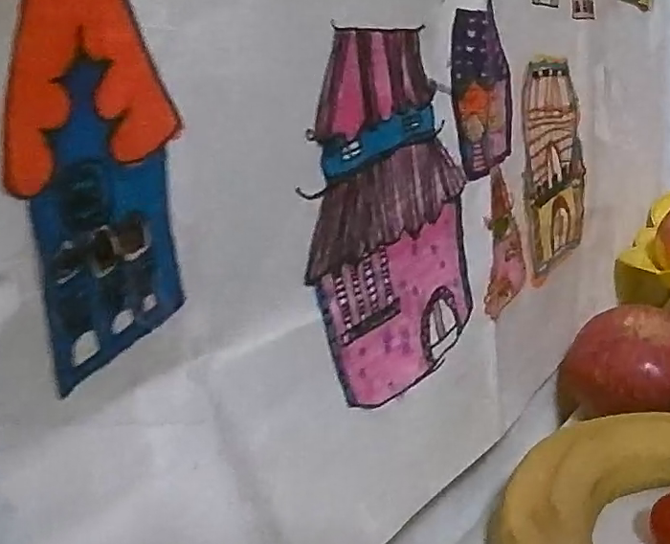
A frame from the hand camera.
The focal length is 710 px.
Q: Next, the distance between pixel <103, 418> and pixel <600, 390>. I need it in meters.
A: 0.245 m
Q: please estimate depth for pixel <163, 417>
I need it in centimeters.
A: 15.0 cm
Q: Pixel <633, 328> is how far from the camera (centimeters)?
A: 31.7 cm
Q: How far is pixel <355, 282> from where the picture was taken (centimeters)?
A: 20.4 cm
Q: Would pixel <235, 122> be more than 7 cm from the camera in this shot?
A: Yes
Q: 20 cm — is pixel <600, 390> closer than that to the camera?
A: No
